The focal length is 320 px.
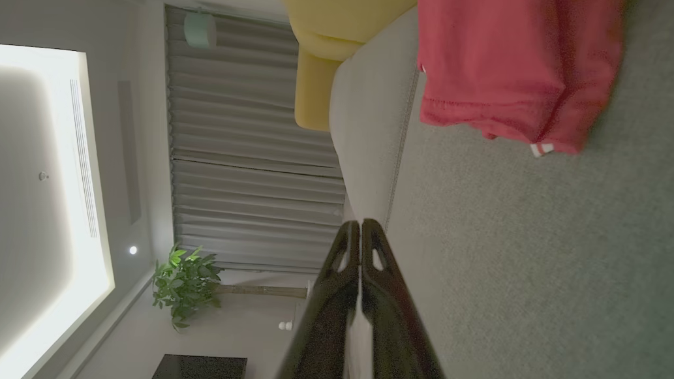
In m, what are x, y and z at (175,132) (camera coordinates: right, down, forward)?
(-1.768, -0.628, 3.682)

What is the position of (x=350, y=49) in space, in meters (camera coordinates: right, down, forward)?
(0.070, -0.697, 1.636)

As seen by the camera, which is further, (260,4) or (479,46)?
(260,4)

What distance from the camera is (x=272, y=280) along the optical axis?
4.09 m

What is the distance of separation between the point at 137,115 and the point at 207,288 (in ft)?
6.39

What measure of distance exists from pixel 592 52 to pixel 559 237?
7.9 centimetres

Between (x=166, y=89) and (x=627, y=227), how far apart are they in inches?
157.40

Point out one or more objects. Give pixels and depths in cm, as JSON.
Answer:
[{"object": "garment", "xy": [513, 43], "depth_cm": 14.1}]

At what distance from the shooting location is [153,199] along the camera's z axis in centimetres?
381.8

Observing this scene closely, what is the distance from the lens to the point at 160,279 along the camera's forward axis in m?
3.31

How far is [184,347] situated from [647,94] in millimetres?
3560

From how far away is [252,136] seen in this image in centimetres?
374.0

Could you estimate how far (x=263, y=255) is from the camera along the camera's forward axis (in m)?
4.21

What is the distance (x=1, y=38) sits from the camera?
1.94m

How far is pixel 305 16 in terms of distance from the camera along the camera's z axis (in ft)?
3.81

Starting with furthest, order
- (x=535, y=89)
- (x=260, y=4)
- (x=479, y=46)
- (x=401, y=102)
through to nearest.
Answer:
(x=260, y=4) → (x=401, y=102) → (x=479, y=46) → (x=535, y=89)

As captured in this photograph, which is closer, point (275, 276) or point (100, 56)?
point (100, 56)

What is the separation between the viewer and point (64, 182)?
9.092 feet
